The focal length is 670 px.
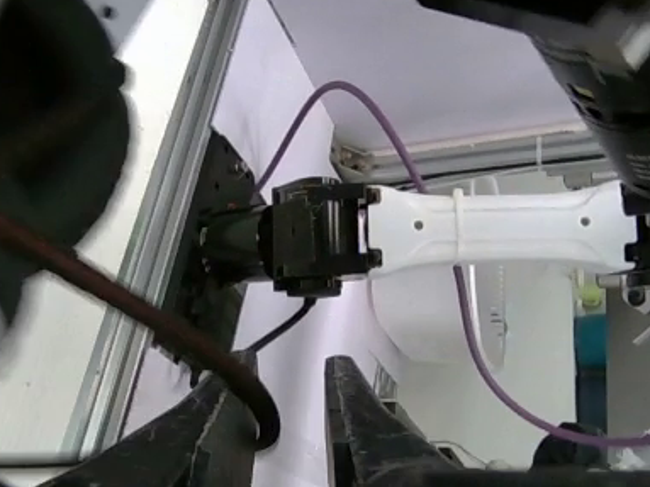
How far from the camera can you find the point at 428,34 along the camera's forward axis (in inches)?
28.02

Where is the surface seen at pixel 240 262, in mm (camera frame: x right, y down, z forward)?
(-68, 15, 535)

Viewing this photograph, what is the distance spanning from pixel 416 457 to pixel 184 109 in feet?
1.683

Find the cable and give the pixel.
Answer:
[126,306]

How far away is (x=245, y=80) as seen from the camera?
2.138ft

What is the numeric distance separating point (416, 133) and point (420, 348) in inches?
12.35

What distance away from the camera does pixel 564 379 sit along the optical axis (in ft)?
7.623

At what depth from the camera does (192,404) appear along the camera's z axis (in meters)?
0.107

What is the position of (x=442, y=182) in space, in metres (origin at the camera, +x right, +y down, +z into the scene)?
(0.147, -0.076, 0.850)

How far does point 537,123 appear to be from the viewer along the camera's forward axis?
80.2 centimetres

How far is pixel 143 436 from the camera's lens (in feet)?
0.305

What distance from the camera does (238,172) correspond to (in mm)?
616

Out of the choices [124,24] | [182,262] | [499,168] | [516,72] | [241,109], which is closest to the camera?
[124,24]

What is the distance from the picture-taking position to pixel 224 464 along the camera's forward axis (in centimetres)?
9.8

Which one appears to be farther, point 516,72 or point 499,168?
point 499,168

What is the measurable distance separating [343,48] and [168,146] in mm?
292

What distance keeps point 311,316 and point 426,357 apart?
296mm

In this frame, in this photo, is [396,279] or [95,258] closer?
[95,258]
